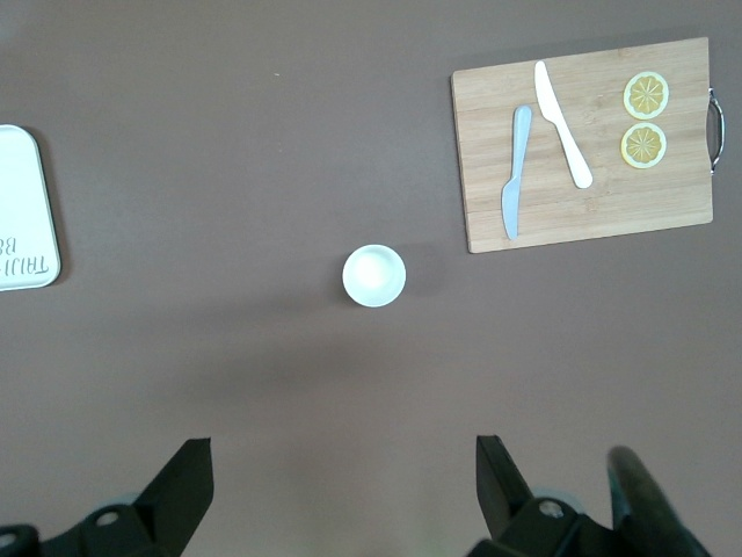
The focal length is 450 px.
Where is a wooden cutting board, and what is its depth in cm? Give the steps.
Location: (583, 144)
Opposite edges: (459, 163), (707, 130)
Apparent span = sqrt((707 - 459)^2 + (163 - 130)^2) = 250 px
Physical span: about 33.5 cm
Depth = focal length * physical span / apparent span = 450 * 33.5 / 250 = 60.3 cm
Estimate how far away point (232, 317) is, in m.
0.636
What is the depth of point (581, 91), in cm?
58.7
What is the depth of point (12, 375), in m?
0.648
